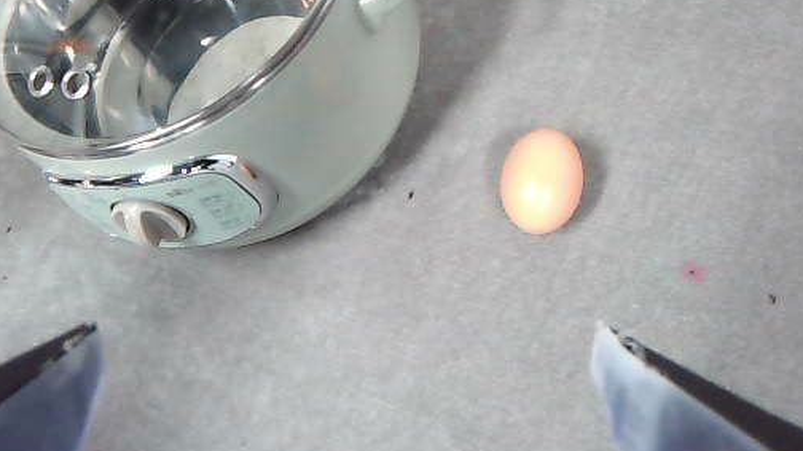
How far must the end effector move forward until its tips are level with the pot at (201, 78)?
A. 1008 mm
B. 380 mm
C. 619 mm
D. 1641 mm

B.

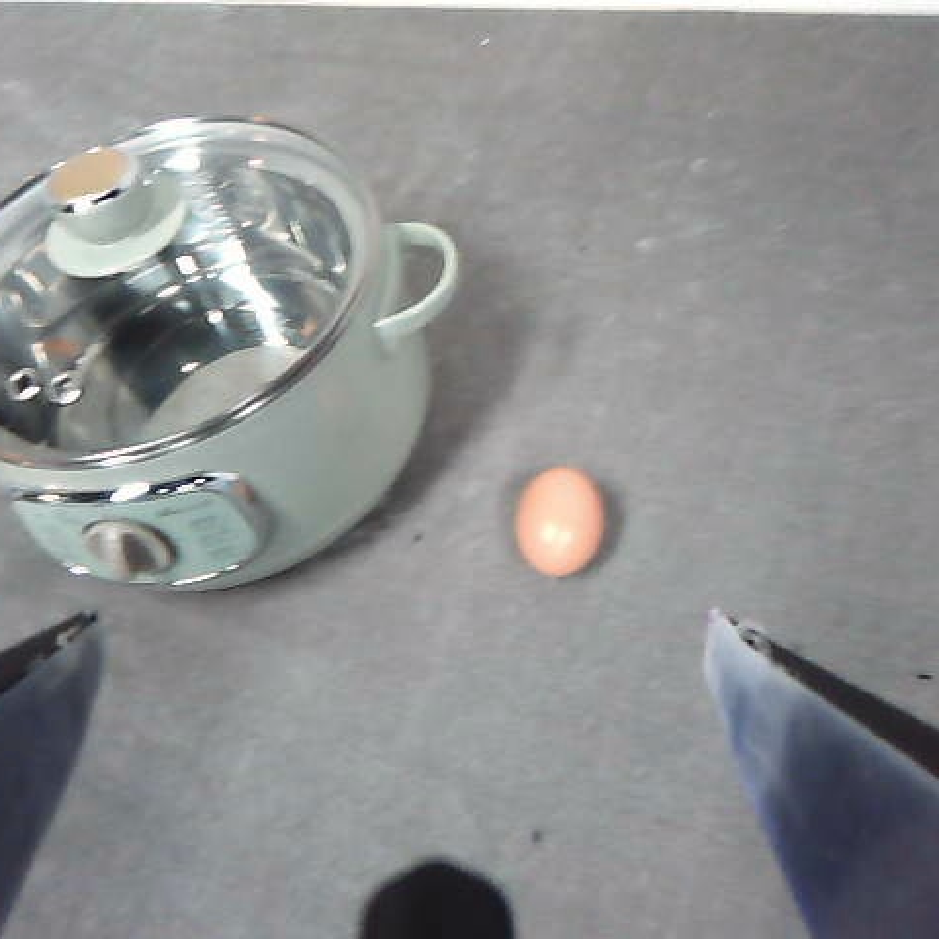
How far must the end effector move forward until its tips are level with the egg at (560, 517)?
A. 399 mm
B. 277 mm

B.

